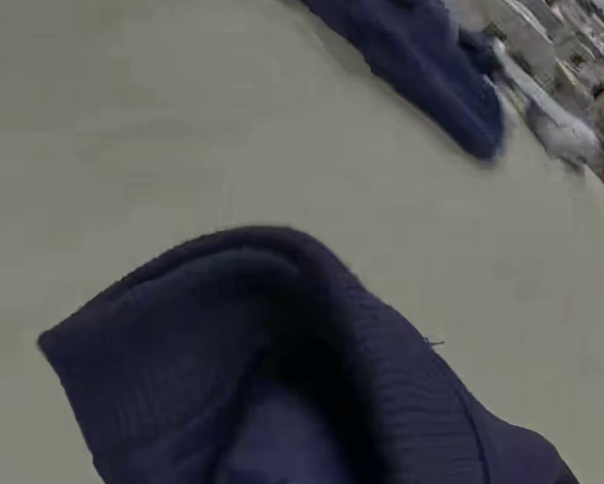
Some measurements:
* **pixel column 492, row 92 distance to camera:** 49 centimetres.
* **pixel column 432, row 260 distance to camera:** 28 centimetres.
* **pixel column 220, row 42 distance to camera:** 33 centimetres.
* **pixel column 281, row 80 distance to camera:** 33 centimetres.
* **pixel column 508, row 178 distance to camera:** 46 centimetres.
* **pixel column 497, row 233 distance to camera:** 35 centimetres.
